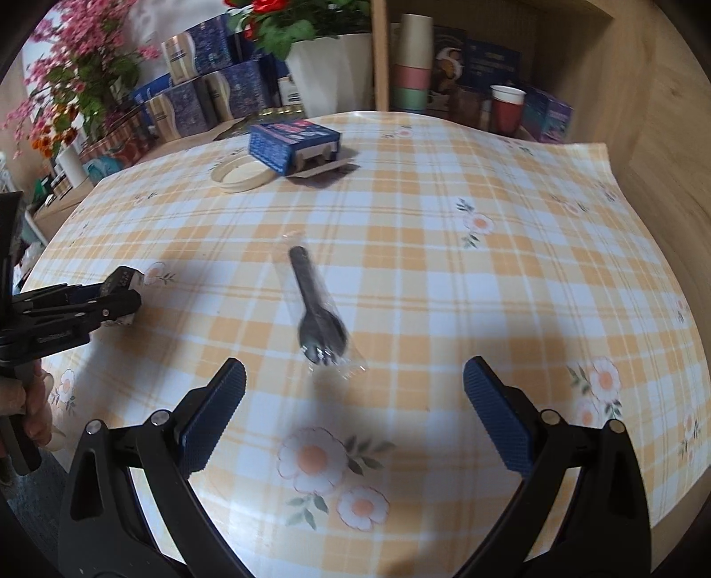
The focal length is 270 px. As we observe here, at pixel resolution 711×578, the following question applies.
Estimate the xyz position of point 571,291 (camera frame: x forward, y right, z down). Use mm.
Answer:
(183, 186, 6)

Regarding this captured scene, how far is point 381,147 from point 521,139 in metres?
0.34

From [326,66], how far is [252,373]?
1.518 feet

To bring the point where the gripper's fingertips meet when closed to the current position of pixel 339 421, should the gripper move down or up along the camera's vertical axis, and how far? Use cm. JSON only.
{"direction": "down", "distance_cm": 4.0}

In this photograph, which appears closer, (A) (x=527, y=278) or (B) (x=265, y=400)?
(B) (x=265, y=400)

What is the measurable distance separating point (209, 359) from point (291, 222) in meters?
0.14

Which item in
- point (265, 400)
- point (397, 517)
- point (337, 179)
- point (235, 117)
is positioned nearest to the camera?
point (397, 517)

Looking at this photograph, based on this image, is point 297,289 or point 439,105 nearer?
point 297,289

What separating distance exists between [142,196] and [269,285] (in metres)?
0.35

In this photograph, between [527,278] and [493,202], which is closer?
[527,278]

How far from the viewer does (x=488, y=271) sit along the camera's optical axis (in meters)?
0.20

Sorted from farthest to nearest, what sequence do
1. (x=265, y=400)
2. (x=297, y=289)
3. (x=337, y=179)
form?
(x=337, y=179), (x=297, y=289), (x=265, y=400)

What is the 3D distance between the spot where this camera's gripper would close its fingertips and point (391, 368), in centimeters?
3.8

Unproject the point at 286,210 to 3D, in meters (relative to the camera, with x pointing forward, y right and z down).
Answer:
(0.260, -0.069, -0.074)

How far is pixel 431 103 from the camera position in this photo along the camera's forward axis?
0.52 metres

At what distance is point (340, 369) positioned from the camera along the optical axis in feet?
0.53

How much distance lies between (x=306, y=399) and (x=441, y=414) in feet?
0.26

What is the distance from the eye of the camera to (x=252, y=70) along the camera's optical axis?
0.49 meters

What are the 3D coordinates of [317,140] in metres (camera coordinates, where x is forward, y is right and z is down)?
(0.273, -0.042, -0.161)

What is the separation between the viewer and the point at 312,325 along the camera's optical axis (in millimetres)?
180

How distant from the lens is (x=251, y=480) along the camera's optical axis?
11.8 cm

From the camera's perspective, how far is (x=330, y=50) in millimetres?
320

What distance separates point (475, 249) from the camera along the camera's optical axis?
0.21 meters

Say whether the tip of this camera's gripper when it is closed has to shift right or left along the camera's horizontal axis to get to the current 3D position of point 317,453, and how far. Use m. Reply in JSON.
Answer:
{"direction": "left", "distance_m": 0.022}

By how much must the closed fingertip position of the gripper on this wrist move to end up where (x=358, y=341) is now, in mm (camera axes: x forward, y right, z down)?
(42, 1, -1)

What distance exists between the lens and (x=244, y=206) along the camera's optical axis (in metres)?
0.27

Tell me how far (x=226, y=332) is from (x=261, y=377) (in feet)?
0.15
